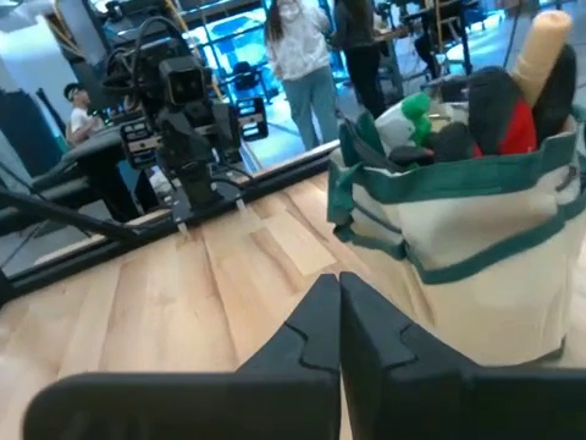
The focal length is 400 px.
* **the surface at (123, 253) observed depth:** 685 millimetres
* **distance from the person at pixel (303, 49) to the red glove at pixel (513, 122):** 3248 millimetres
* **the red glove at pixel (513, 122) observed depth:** 199 millimetres
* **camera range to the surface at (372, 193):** 243 millimetres
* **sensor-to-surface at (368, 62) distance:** 3544 millimetres
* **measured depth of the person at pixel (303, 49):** 3170 millimetres
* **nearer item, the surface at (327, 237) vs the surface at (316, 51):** the surface at (327, 237)
